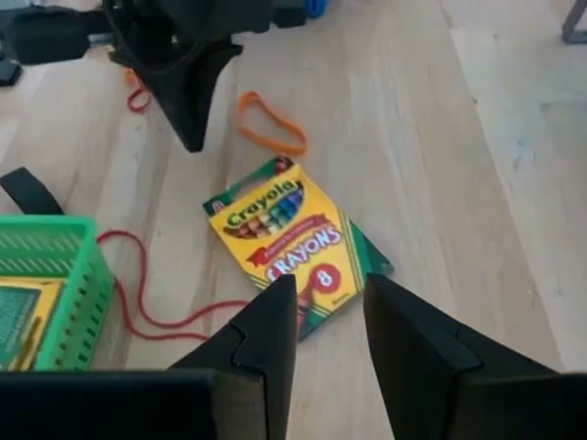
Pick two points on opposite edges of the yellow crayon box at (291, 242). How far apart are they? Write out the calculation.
True size ≈ 6.9 cm
Opposite edges: (251, 277), (336, 206)
Size in the image = √((336 − 251)² + (277 − 206)²) = 111 px
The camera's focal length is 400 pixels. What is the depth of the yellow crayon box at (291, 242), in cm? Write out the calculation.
Distance from the camera = focal length × true size ÷ size in the image = 400 × 6.9 ÷ 111 = 24.9 cm
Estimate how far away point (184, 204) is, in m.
0.274
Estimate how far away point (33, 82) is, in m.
0.363
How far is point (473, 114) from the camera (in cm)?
29.7
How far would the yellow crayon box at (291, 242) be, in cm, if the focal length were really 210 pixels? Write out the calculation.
Distance from the camera = focal length × true size ÷ size in the image = 210 × 6.9 ÷ 111 = 13.1 cm
